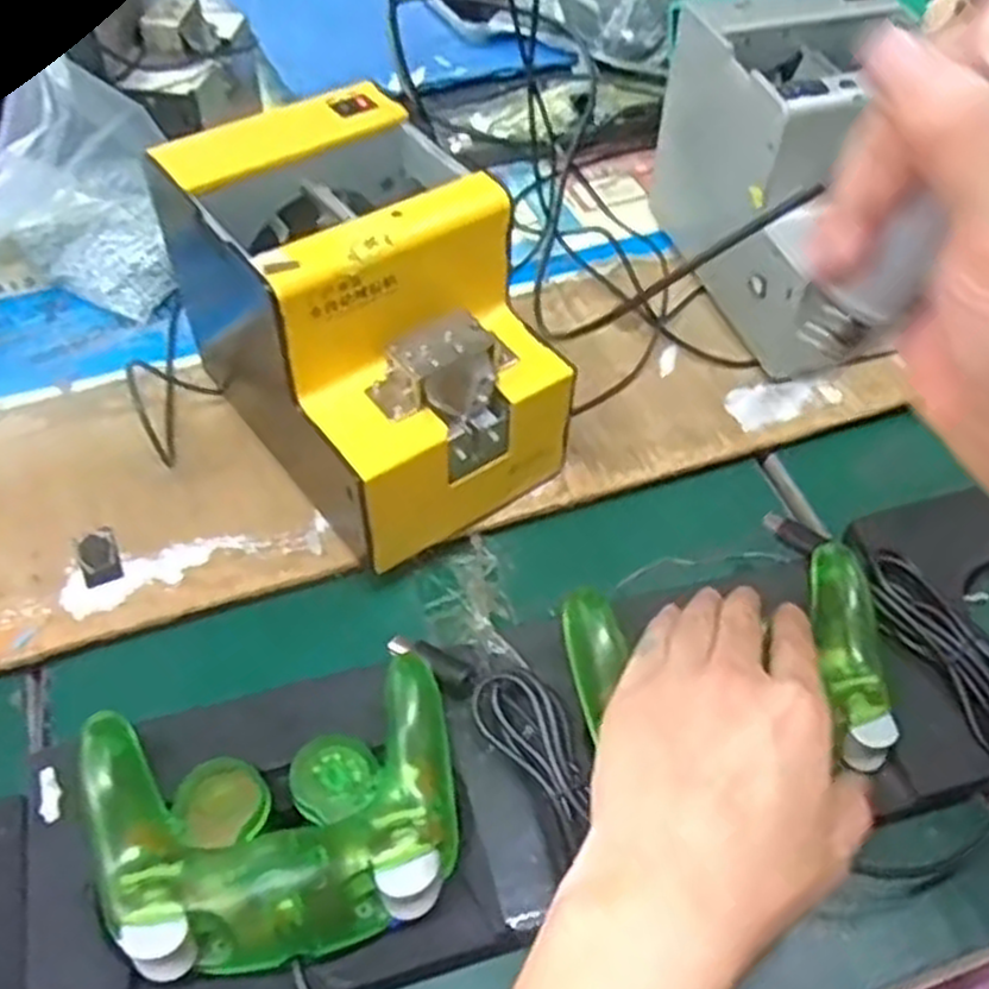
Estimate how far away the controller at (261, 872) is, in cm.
35.1
